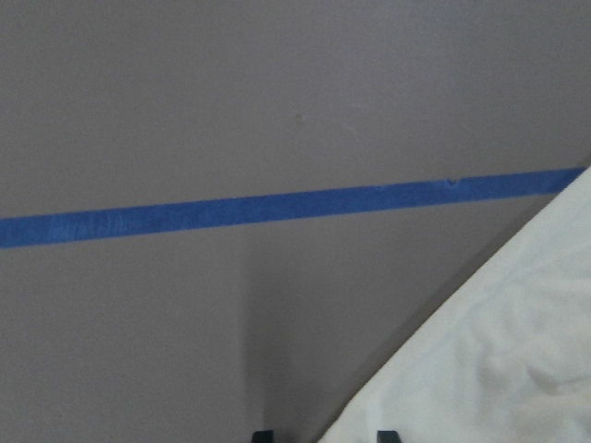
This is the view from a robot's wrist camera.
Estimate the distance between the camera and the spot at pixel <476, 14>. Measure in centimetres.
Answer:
Close to 17.9 centimetres.
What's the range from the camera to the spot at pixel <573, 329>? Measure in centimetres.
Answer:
Maybe 17.9 centimetres.
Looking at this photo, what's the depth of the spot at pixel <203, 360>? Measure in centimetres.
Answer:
Roughly 15.2 centimetres from the viewpoint.
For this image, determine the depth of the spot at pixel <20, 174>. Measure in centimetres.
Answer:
About 14.2 centimetres.
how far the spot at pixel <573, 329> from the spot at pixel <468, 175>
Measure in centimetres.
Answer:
It comes to 7.9 centimetres.
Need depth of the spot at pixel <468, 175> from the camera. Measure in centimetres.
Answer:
17.6 centimetres from the camera.
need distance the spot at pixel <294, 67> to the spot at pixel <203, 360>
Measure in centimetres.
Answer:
That's roughly 11.2 centimetres.
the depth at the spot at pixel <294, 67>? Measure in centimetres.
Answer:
16.2 centimetres or so.
